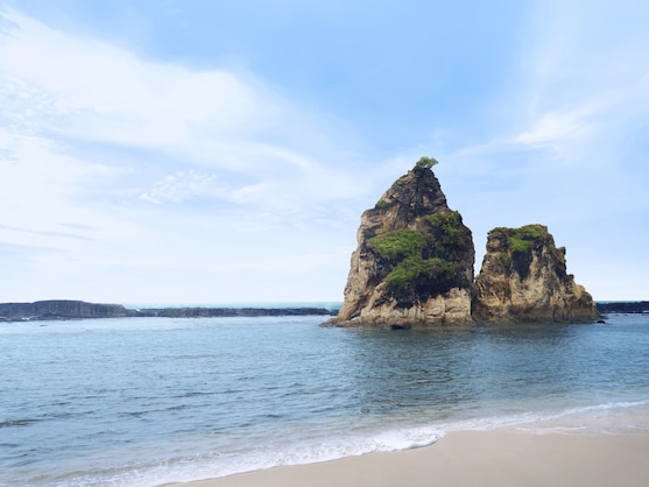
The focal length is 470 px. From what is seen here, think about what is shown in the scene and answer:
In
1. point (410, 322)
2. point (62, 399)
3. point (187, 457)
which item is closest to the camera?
point (187, 457)

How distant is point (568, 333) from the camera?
197ft

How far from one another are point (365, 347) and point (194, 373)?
62.0 ft

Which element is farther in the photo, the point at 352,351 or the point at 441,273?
the point at 441,273

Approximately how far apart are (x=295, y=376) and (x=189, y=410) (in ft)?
31.5

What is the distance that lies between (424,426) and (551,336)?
47771mm

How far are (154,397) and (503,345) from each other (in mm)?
33440

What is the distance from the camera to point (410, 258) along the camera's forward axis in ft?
245

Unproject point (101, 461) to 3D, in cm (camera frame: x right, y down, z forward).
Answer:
(-577, 568, 1213)

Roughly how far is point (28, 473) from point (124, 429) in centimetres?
414

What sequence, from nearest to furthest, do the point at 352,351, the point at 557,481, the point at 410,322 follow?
the point at 557,481
the point at 352,351
the point at 410,322

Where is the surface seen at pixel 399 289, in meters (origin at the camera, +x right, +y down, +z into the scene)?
(11.48, 7.15, 71.30)

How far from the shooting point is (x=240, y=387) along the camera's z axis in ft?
77.1

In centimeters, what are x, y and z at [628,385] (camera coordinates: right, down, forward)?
(1525, 712, 2313)

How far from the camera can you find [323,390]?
22.4 metres

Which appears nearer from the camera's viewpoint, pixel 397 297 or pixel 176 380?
pixel 176 380

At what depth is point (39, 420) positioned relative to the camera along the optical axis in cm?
1716

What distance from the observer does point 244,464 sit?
11306 mm

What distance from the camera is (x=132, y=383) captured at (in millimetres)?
25317

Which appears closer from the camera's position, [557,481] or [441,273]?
[557,481]

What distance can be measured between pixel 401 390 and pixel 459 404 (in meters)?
3.97

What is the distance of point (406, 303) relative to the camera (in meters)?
71.1

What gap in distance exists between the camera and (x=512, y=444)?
1219 cm
